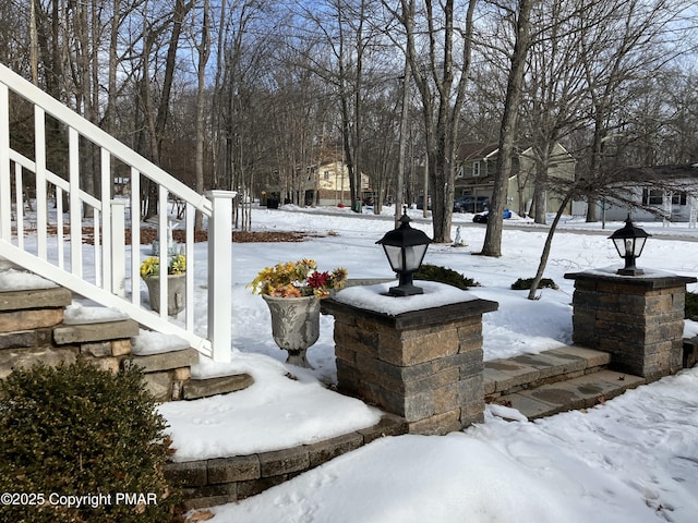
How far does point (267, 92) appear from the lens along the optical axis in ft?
56.5

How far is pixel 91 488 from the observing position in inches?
70.1

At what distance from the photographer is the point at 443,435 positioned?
295cm

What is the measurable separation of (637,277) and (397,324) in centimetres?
283

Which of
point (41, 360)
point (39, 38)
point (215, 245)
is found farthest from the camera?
point (39, 38)

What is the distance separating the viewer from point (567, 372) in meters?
4.22

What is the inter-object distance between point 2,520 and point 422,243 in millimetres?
2278

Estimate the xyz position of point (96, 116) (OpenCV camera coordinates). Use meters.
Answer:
(-7.55, -4.35, 15.35)

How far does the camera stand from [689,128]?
24.4 meters

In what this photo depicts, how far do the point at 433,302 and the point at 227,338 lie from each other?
1.23 meters

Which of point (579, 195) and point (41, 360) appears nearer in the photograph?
point (41, 360)

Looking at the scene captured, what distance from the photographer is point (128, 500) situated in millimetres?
1827

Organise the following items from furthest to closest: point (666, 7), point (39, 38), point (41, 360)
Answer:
point (39, 38), point (666, 7), point (41, 360)

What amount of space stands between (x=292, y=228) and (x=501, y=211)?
1046 cm

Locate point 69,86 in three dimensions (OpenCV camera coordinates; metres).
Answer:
(-9.09, -5.69, 16.69)

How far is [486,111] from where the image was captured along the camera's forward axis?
13203 mm

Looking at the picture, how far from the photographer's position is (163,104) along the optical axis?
18.3 metres

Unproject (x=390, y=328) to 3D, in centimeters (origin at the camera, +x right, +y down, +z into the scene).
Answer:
(23, 36, 278)

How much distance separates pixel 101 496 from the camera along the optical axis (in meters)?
1.79

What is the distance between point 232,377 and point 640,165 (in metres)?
5.55

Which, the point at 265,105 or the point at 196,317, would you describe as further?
the point at 265,105

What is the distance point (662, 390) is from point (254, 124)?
602 inches

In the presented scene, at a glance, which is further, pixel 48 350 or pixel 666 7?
pixel 666 7
